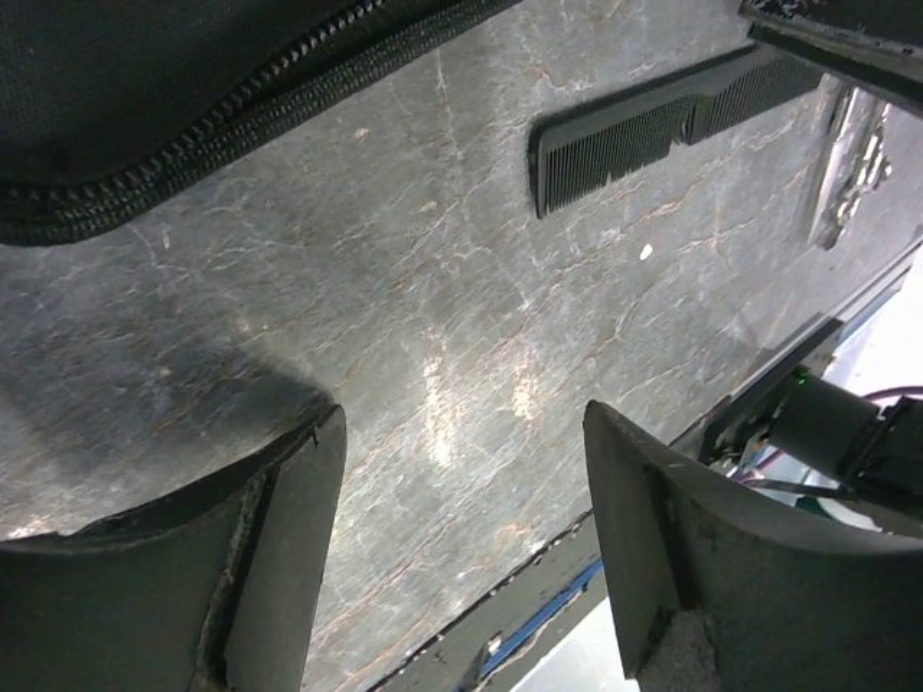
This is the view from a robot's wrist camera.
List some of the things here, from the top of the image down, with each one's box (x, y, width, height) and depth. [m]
1. black zippered case: [0, 0, 518, 245], 0.082 m
2. black comb: [529, 46, 293, 172], 0.164 m

